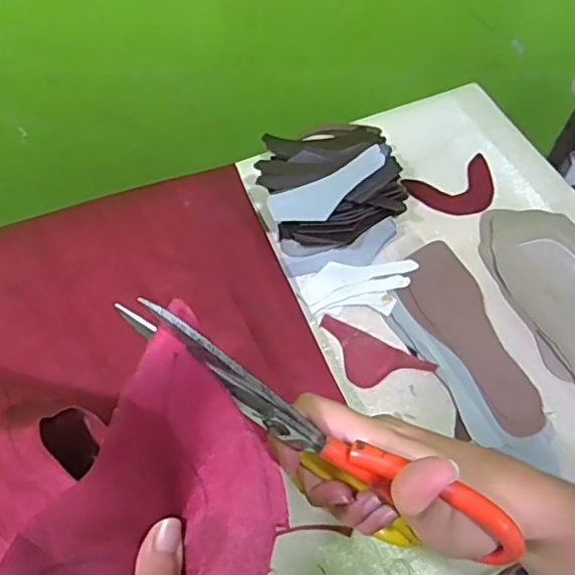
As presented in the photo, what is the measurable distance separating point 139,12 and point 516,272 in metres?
0.766

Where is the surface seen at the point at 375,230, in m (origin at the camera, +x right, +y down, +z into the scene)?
(0.112, -0.073, 0.754)

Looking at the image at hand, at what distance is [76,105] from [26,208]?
0.383m

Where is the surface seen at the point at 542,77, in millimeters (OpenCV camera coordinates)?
(508, -418, 1160)

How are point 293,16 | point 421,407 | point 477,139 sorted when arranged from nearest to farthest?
point 421,407
point 477,139
point 293,16

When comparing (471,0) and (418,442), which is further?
(471,0)

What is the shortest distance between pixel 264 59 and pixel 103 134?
1.291ft

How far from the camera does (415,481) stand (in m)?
0.228

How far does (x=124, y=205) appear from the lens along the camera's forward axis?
814mm

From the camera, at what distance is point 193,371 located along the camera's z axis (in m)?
0.254

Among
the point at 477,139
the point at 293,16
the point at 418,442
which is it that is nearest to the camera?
the point at 418,442

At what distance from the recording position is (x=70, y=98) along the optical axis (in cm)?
117.1

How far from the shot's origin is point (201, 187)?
0.818 meters

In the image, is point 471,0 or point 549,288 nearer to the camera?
point 549,288

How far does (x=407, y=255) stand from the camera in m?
0.779

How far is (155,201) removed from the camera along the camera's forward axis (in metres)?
0.814

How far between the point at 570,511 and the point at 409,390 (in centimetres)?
37.0

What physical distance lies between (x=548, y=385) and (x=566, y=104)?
78.6 cm

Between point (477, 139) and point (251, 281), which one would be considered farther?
point (477, 139)

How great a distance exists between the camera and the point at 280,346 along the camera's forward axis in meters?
0.659

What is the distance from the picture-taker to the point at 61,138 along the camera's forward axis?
1270mm

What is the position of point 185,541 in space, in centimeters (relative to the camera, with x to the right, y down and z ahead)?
(-4.4, 11.0, 26.3)

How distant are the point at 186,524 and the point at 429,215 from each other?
61.8 centimetres
